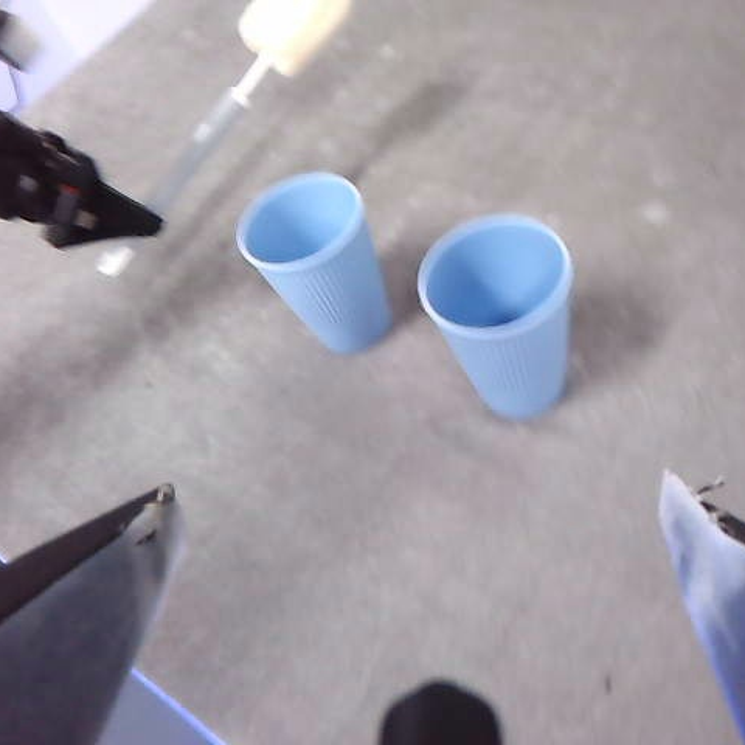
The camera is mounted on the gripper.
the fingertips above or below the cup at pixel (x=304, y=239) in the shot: below
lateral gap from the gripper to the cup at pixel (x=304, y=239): left 3 inches
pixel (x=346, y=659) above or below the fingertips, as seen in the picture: below
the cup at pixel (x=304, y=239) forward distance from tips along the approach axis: 14 inches
